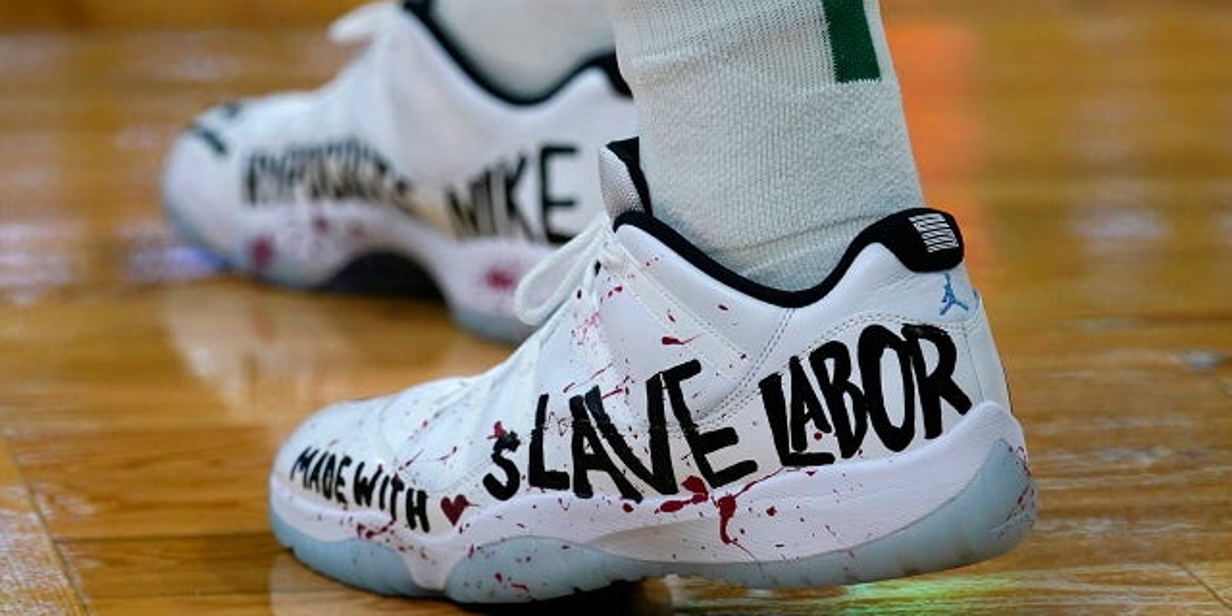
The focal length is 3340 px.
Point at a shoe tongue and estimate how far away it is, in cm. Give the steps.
Location: (622, 179)
Opposite edges: (616, 141), (628, 210)
Span in pixels = sqrt((628 - 616)^2 + (210 - 141)^2) = 70 px
True span ≈ 3.1 cm
Depth = focal length * true span / span in pixels = 3340 * 3.1 / 70 = 147.9 cm
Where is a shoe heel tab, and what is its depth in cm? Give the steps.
Location: (919, 239)
Opposite edges: (865, 230), (963, 245)
Span in pixels = sqrt((963 - 865)^2 + (245 - 230)^2) = 99 px
True span ≈ 4.1 cm
Depth = focal length * true span / span in pixels = 3340 * 4.1 / 99 = 138.3 cm
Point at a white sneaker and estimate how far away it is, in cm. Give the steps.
Location: (680, 430)
Opposite edges: (270, 493), (1003, 384)
Span in pixels = sqrt((1003 - 270)^2 + (493 - 384)^2) = 741 px
True span ≈ 31.4 cm
Depth = focal length * true span / span in pixels = 3340 * 31.4 / 741 = 141.5 cm
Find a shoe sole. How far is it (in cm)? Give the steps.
Location: (767, 513)
Opposite edges: (282, 541), (1032, 495)
Span in pixels = sqrt((1032 - 282)^2 + (541 - 495)^2) = 751 px
True span ≈ 31.4 cm
Depth = focal length * true span / span in pixels = 3340 * 31.4 / 751 = 139.6 cm
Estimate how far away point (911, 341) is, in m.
1.376
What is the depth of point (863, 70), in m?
1.418
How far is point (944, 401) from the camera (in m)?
1.373
